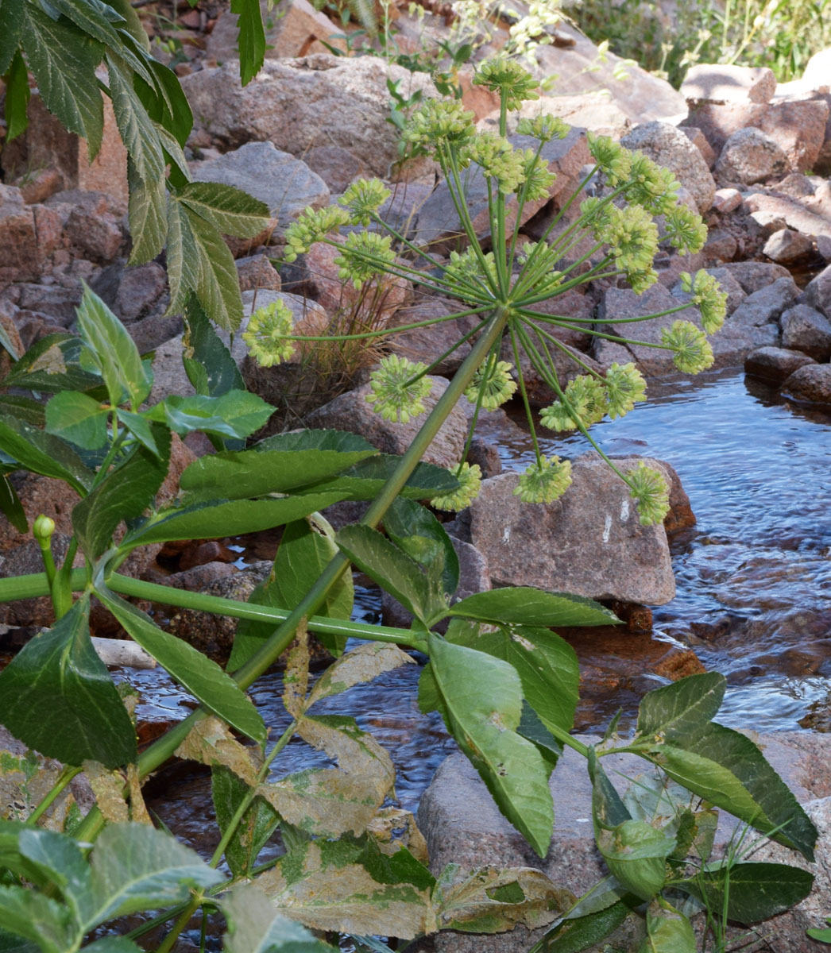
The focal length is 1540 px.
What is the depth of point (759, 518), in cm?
199.3
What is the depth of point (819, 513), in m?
1.99
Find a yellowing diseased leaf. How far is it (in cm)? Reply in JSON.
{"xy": [347, 894], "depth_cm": 54.3}
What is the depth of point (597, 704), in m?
1.43
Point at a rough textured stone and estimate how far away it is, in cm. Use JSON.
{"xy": [306, 105], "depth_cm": 354.9}
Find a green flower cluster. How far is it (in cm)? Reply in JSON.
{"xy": [270, 333], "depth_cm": 65.6}
